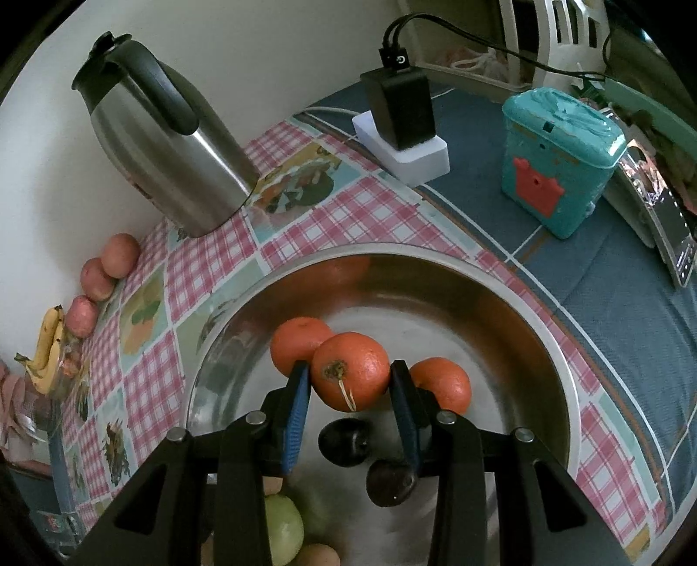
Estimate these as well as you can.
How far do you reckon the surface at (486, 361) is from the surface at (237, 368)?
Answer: I'd say 16.0 cm.
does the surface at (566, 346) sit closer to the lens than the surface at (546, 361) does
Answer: no
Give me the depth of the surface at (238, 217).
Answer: 27.0 cm, roughly.
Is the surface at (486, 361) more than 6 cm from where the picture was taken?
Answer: yes
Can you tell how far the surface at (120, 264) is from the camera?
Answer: 30.4 cm from the camera.
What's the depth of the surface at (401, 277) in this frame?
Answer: About 15.1 cm from the camera.
